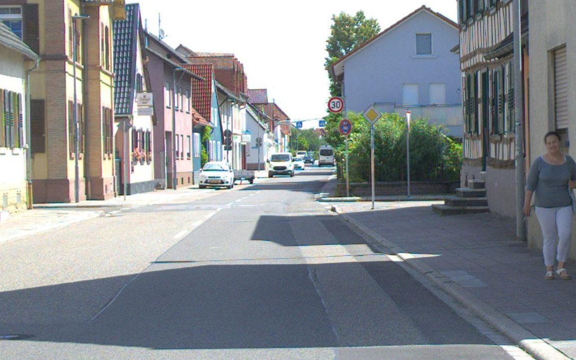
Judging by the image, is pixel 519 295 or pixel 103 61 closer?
pixel 519 295

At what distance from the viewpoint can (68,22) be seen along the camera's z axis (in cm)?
5951

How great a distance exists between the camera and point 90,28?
63395mm

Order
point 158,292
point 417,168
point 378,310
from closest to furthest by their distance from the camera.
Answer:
point 378,310
point 158,292
point 417,168

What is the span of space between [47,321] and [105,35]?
50815 mm

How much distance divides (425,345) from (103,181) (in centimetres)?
5319

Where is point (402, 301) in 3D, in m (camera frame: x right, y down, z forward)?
(1.17, 1.23, 17.42)

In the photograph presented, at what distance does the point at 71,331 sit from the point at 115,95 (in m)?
51.5

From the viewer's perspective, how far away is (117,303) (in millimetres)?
17620

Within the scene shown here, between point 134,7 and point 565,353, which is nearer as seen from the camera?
point 565,353

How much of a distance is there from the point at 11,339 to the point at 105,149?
170ft

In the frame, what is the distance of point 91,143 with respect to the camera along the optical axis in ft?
196

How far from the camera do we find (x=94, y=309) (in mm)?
16924

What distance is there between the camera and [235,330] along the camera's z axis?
14.8 m

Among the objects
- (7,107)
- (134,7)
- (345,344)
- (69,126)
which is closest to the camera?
(345,344)

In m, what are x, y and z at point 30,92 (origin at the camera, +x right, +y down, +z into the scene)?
(-7.13, -2.42, 47.86)

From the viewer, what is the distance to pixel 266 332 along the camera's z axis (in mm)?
14602

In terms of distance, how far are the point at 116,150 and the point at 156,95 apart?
12499 millimetres

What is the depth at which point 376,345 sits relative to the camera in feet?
44.2

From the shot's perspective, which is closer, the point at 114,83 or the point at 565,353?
the point at 565,353

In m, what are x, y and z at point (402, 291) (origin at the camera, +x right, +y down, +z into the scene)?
(1.25, 1.21, 18.79)

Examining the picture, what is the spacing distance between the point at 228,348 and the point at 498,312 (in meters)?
3.36

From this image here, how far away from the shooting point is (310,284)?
64.7 ft
